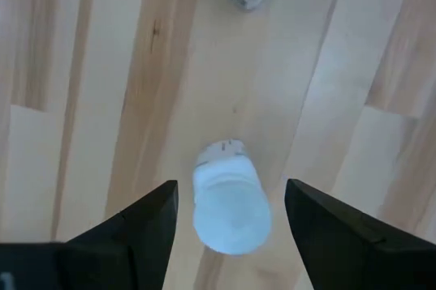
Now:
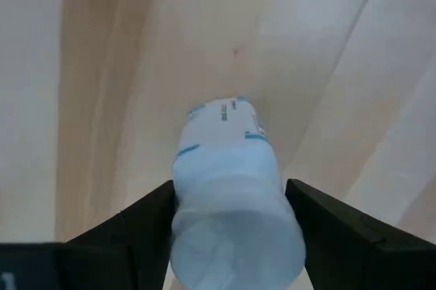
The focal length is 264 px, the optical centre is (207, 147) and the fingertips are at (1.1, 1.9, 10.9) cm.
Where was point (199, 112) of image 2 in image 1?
[208, 148]
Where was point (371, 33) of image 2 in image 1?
[319, 96]
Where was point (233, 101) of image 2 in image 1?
[230, 140]
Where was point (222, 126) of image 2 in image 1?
[222, 152]
